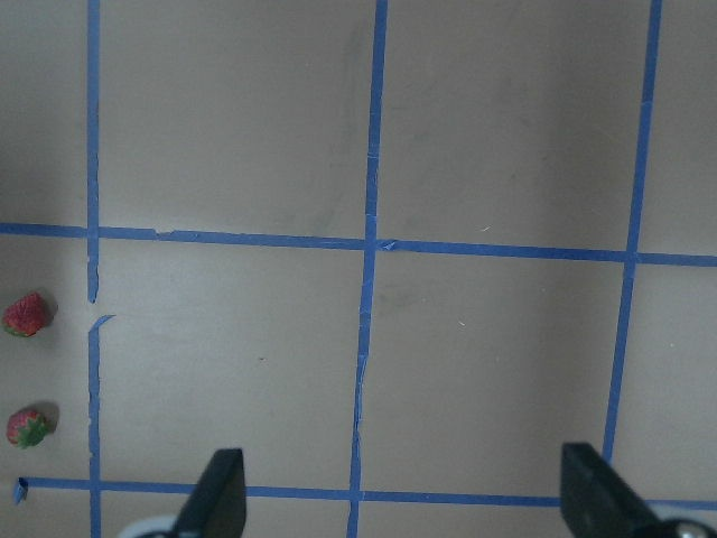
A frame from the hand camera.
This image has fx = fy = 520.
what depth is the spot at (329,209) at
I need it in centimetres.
Close to 45.6 cm.

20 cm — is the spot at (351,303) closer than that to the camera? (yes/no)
no

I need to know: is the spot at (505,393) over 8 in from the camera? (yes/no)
yes

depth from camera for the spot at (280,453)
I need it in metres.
0.480 m.

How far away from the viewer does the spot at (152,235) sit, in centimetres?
It's about 45.5 cm away.

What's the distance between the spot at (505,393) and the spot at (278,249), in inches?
Around 9.7 in, point to point.

